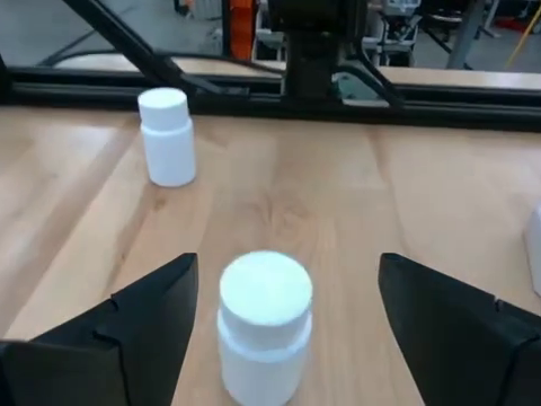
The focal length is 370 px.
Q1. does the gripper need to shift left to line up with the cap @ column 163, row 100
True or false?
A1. true

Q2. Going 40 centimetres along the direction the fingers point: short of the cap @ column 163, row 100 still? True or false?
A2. false

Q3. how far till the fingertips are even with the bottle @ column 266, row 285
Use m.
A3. 0.024 metres

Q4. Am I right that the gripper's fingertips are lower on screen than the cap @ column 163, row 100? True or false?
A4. true

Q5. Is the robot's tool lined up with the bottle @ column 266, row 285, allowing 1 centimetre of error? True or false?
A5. false

